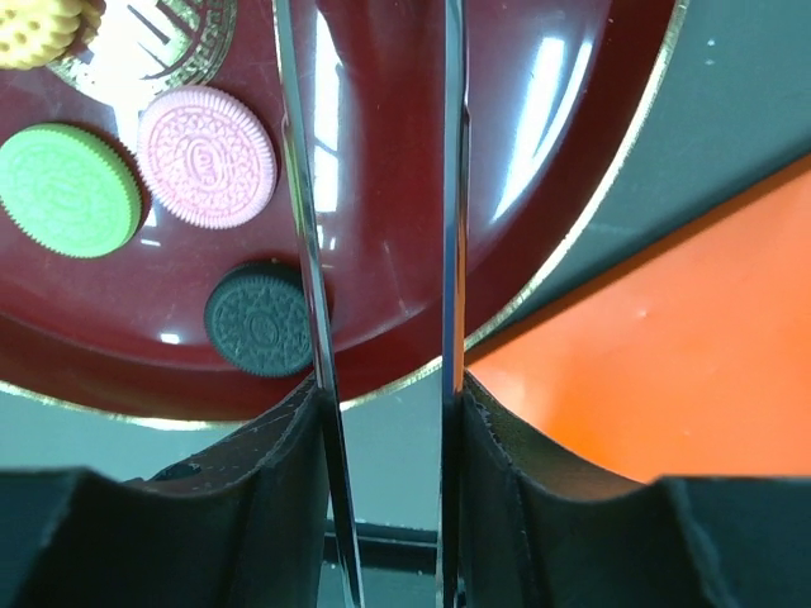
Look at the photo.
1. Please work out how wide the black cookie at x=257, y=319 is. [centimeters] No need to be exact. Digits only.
4
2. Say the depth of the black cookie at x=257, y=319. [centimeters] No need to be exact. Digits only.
18
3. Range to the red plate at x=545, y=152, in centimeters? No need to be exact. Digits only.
16
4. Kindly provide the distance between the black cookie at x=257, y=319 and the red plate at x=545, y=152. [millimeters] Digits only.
115
